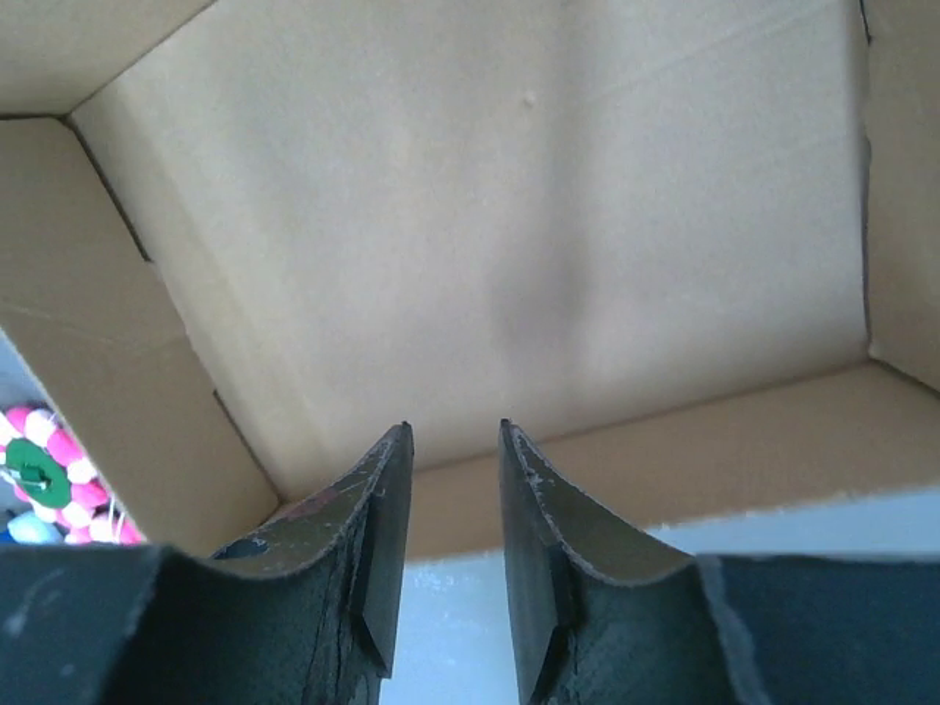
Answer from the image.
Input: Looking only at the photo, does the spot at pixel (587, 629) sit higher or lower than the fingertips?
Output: lower
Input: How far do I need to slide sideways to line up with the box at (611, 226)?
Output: right: 4.8cm
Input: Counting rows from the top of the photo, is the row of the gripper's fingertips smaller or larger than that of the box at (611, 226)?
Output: larger
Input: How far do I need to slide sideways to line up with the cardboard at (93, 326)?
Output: left: 13.0cm
